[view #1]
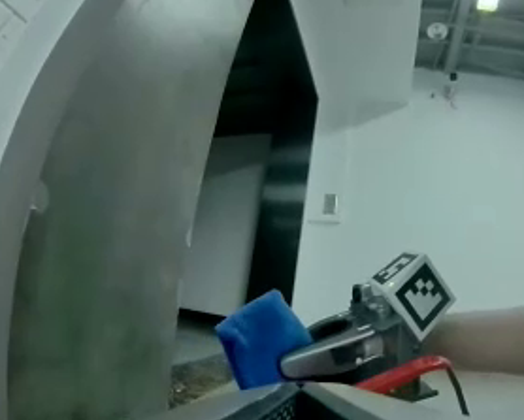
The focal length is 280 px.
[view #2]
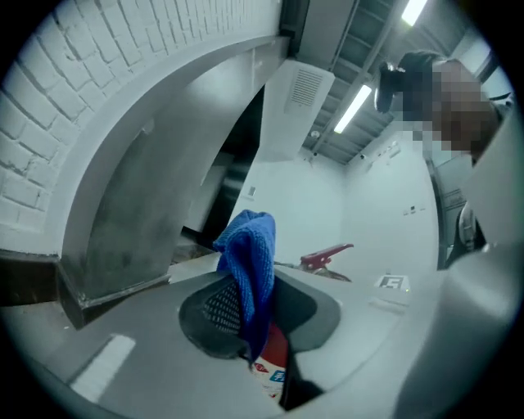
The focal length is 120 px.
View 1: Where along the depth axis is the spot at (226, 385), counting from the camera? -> 1.29 m
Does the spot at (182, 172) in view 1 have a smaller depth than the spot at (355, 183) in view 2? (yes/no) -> Yes
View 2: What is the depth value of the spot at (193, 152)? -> 0.42 m
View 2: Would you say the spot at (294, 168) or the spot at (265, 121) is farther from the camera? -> The spot at (294, 168)
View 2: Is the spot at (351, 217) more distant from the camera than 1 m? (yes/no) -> Yes
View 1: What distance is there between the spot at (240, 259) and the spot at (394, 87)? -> 2.44 m
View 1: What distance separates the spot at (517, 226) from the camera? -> 1.97 m
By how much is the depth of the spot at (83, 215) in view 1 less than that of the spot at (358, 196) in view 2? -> 1.89 m
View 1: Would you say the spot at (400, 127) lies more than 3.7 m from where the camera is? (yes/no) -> No
